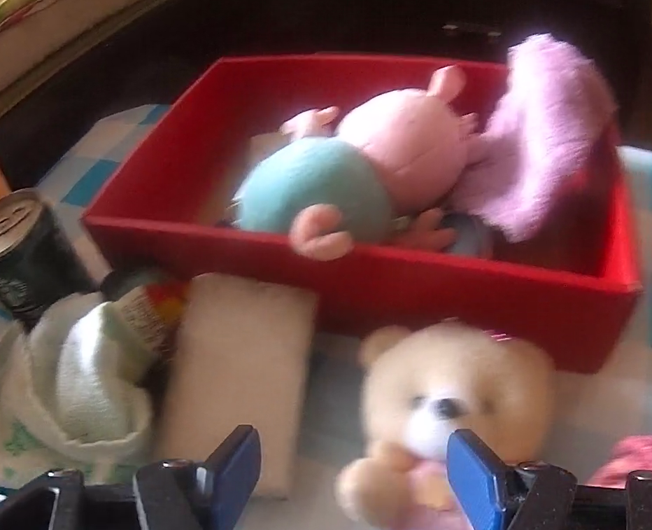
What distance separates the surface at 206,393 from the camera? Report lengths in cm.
The surface at 206,393 appears at a camera distance of 21.1 cm.
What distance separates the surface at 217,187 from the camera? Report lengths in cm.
In camera coordinates, the surface at 217,187 has a depth of 36.3 cm.
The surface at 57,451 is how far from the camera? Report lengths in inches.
The range from the camera to the surface at 57,451 is 8.6 in.
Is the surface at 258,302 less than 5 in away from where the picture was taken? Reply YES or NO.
NO
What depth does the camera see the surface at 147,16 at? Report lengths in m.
Seen from the camera, the surface at 147,16 lies at a depth of 0.540 m.
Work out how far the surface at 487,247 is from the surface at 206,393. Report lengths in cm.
In the real scene, the surface at 487,247 and the surface at 206,393 are separated by 15.7 cm, point to point.
